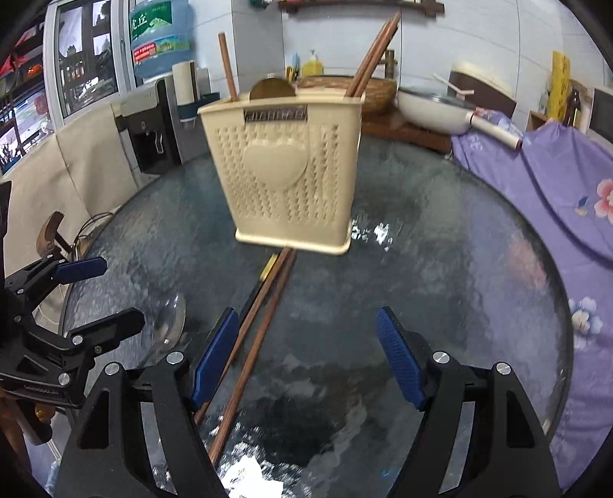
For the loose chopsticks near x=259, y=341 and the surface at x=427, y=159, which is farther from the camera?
The surface at x=427, y=159.
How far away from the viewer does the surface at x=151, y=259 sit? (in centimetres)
25.5 cm.
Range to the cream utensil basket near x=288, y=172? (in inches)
7.6 in.
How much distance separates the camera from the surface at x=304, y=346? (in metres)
0.177 m.
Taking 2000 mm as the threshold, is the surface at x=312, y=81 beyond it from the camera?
Nope.
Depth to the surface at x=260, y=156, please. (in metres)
0.187 m.
